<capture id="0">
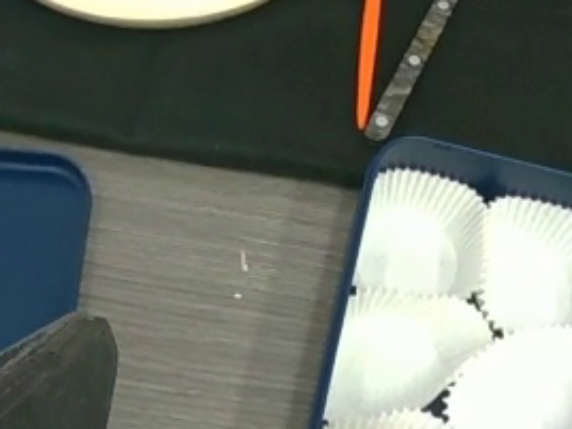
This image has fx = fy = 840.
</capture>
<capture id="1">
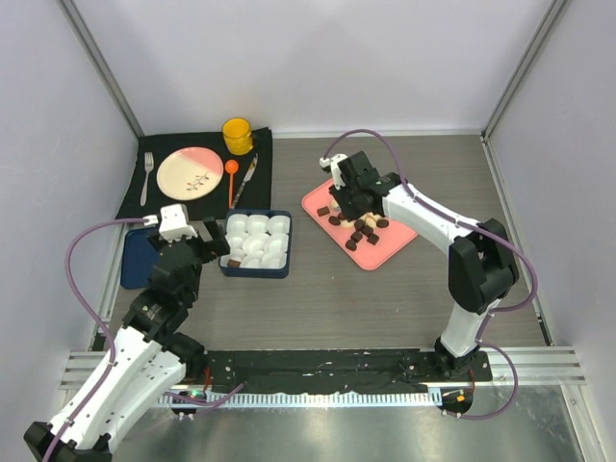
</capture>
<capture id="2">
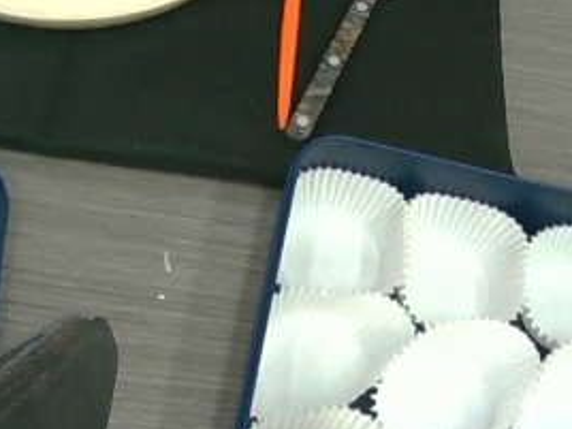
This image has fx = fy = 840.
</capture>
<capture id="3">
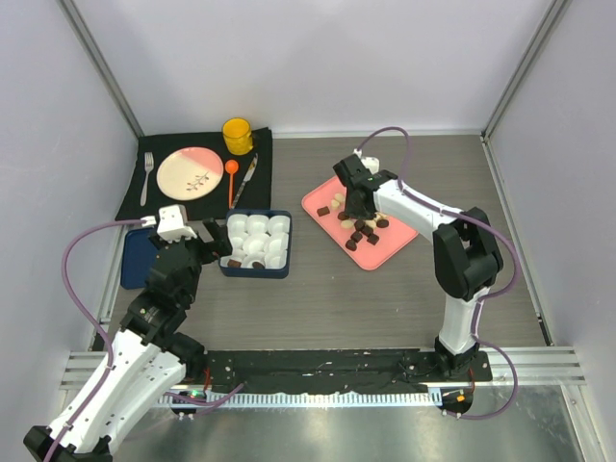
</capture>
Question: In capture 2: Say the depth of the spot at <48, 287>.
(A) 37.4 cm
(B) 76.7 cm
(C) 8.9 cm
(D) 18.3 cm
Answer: A

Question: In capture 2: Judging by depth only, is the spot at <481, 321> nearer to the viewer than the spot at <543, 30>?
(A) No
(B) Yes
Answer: B

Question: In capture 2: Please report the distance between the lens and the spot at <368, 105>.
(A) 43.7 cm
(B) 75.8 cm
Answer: A

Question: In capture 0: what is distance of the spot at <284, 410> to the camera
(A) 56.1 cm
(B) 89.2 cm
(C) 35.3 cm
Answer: C

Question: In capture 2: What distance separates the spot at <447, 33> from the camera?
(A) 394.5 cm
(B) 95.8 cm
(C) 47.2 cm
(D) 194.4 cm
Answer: C

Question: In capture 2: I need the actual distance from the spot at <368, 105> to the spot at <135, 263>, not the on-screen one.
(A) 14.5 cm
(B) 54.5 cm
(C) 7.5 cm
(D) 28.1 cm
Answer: A

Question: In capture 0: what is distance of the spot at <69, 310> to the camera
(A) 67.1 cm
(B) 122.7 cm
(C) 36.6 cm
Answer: C

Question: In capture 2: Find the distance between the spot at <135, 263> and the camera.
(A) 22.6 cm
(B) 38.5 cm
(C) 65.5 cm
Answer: B

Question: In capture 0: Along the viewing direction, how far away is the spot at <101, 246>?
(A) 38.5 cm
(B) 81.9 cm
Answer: A

